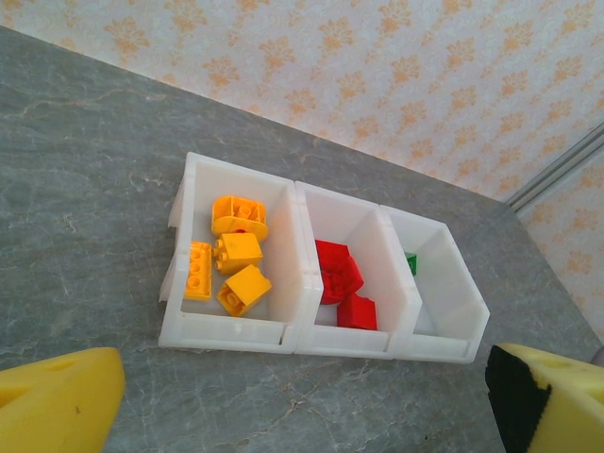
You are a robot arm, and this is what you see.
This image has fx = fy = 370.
If horizontal pixel positions are counted from the image's right edge, is the block at <243, 288>'s value smaller or larger than the gripper's?
larger

If the gripper visits the block at <243, 288> and then comes home, is the homeward part of the trip rightward as seen from the wrist camera?
yes

Poking the small orange-yellow studded plastic brick at <198, 290> so it moves away from the image's vertical centre line: right or left side?
right

